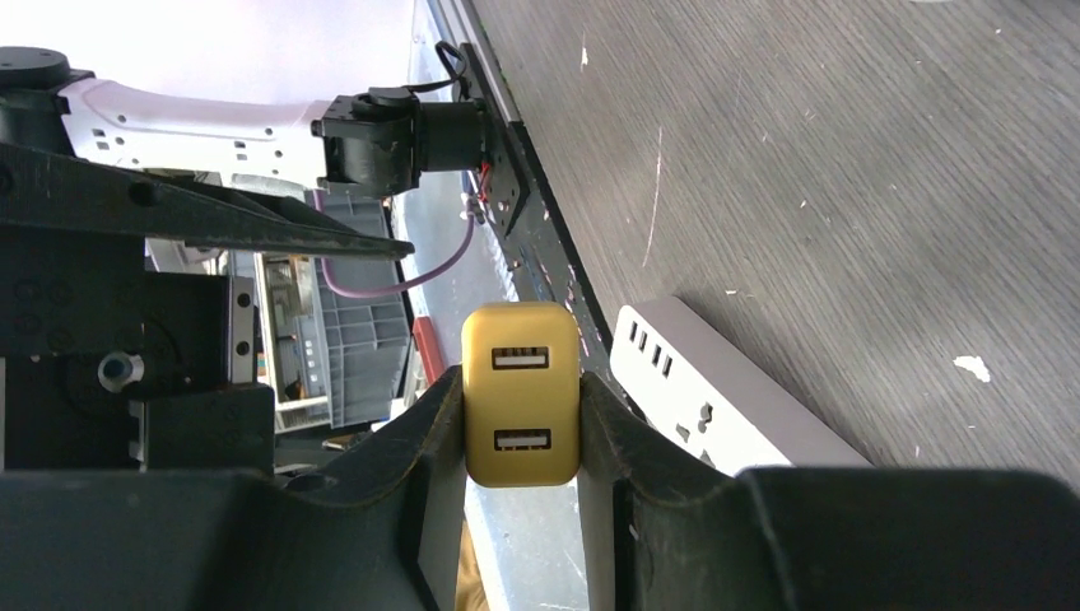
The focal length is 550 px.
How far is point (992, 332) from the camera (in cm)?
16.3
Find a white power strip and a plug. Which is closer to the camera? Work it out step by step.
White power strip: at (710, 400), depth ≈ 24.3 cm
Plug: at (518, 336), depth ≈ 12.0 cm
Compare the depths: 12.0 < 24.3
Answer: plug
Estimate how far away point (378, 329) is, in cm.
113.8
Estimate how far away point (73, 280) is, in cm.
17.0
